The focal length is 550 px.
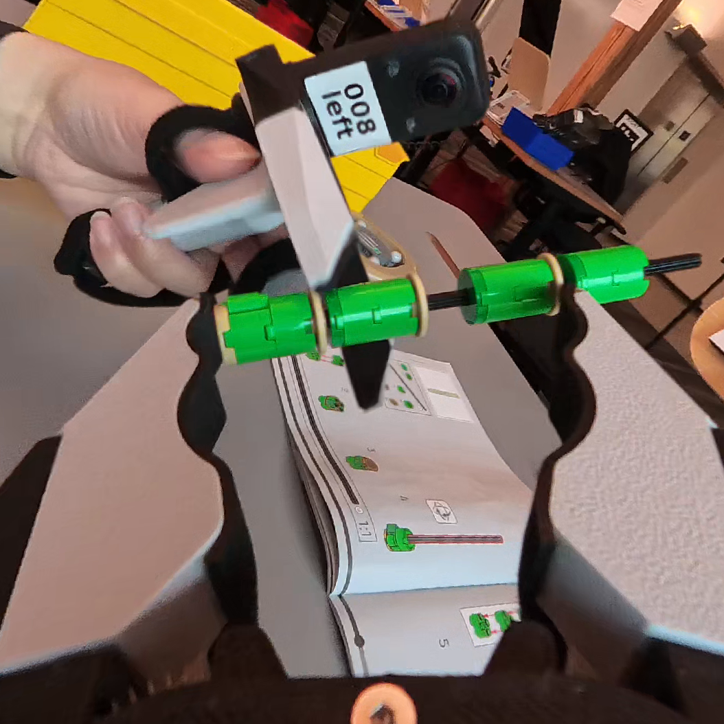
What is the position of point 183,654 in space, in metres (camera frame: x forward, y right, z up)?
(0.072, -0.022, -0.036)

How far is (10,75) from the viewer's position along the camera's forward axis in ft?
0.730

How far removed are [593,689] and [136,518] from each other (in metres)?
0.058

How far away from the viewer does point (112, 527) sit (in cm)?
7.6

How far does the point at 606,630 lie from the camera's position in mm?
65

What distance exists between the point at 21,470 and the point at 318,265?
7.2cm

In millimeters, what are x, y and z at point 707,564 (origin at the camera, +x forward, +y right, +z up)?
(67, 43, -25)

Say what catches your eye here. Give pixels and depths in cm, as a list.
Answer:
- green bamboo stalk [376,312]: 13.8 cm

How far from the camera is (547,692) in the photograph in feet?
0.173

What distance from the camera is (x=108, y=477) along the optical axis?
0.273ft

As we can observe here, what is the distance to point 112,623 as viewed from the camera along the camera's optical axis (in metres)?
0.065

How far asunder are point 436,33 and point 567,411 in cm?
19.4

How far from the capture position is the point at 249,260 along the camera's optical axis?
235 mm

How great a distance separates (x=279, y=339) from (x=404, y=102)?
0.530ft

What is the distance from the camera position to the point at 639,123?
11.284 ft
